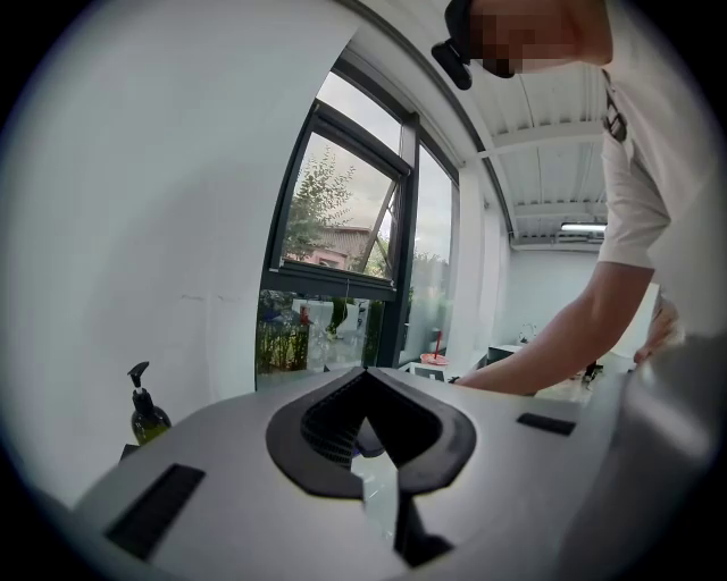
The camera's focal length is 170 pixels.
camera-to-point (326, 146) distance = 719 mm.
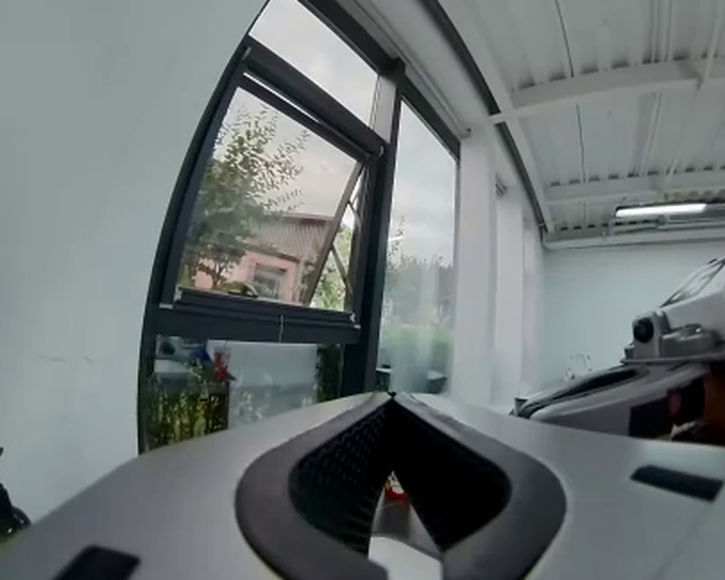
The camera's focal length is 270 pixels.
camera-to-point (462, 233) distance = 1671 mm.
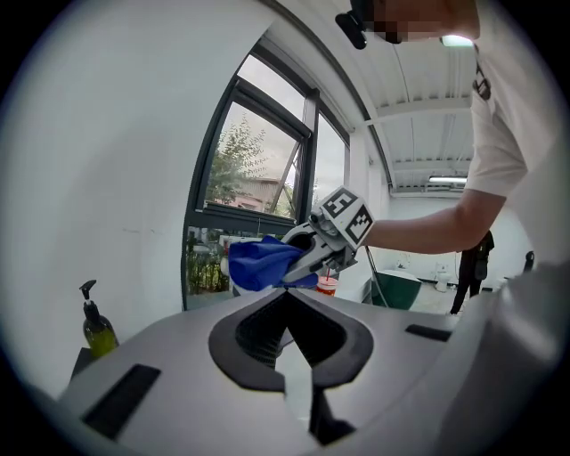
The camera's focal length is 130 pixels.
camera-to-point (252, 231) distance = 734 mm.
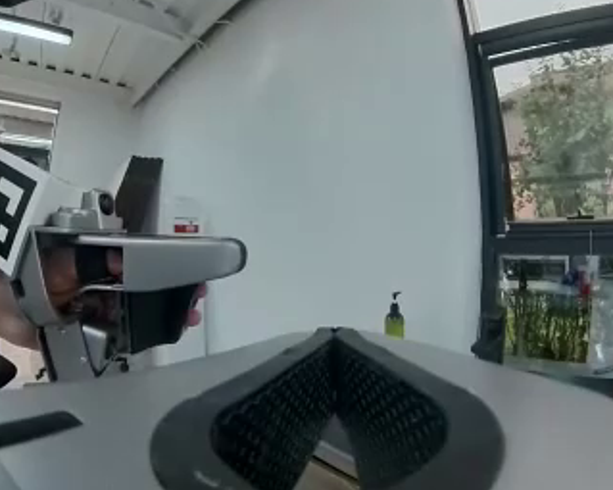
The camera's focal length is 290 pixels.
camera-to-point (348, 70) distance = 1115 mm.
